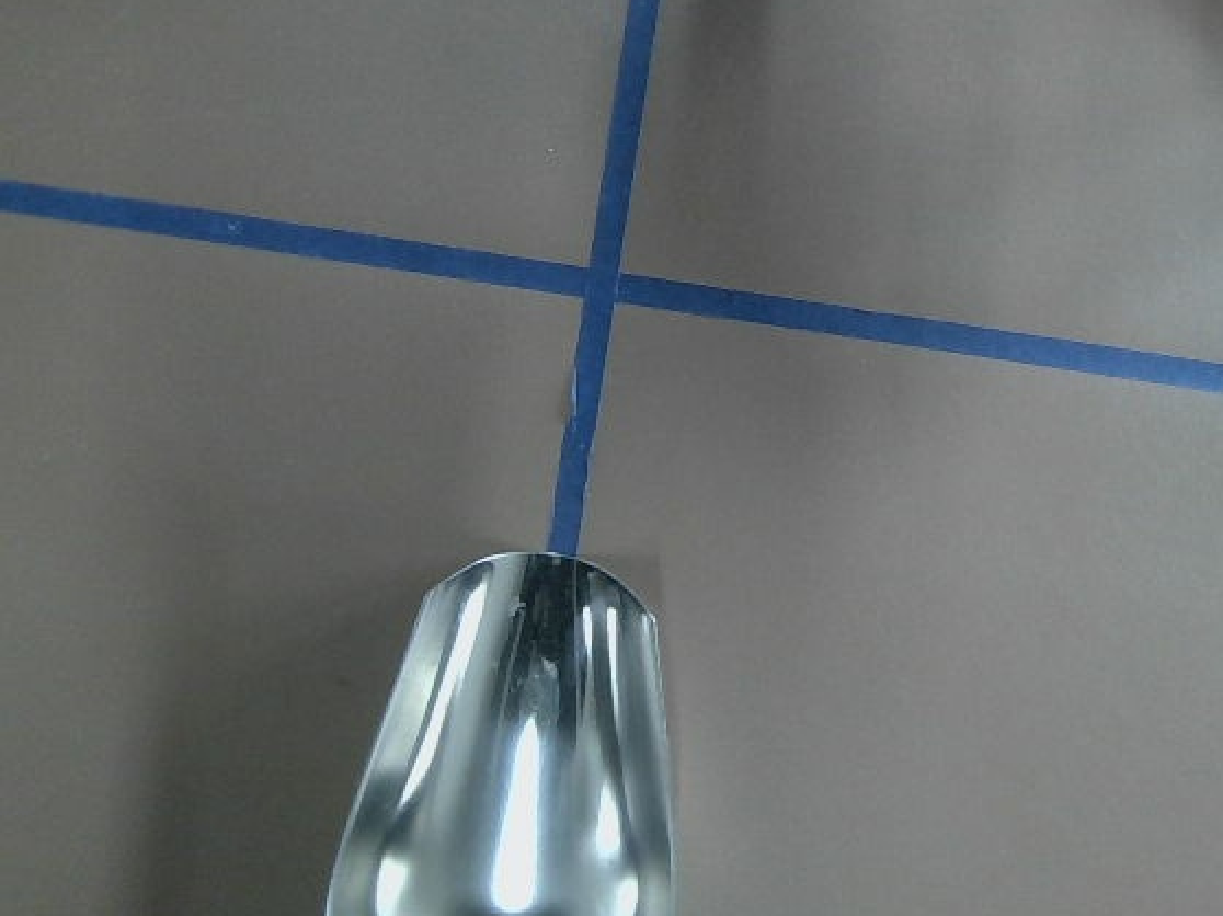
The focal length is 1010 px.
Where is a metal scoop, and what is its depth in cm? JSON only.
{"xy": [509, 833], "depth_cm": 30.3}
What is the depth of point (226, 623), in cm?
31.9
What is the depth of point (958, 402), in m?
0.34
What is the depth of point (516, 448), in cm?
32.9
